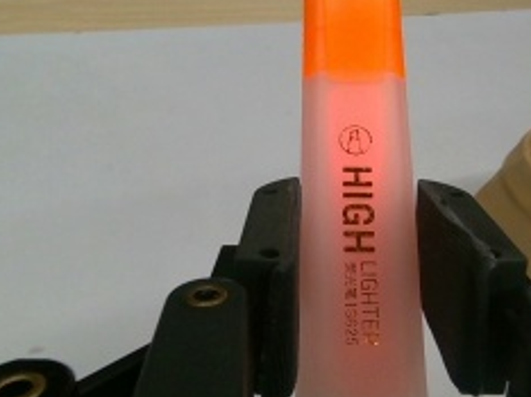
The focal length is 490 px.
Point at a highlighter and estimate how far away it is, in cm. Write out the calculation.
Pixel: (361, 389)
Edges: (302, 207), (414, 207)
Size in pixels = 414 - 302 = 112 px
Real size ~ 2.2 cm
Depth = focal length * real size / size in pixels = 490 * 2.2 / 112 = 9.6 cm
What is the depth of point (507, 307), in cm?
8.0
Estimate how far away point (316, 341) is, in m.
0.09
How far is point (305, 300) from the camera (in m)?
0.09
